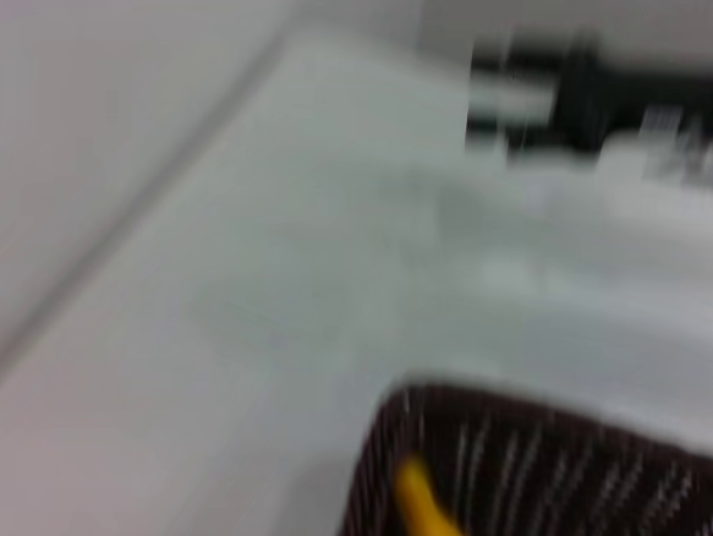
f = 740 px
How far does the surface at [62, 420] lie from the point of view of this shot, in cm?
45.1 centimeters
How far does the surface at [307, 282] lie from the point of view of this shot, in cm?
55.5 centimeters
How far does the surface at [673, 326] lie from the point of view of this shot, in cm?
56.5 centimeters
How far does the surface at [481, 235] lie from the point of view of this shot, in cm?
61.4 centimeters
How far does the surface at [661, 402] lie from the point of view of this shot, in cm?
51.3 centimeters
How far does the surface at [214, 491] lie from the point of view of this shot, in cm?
43.0 centimeters
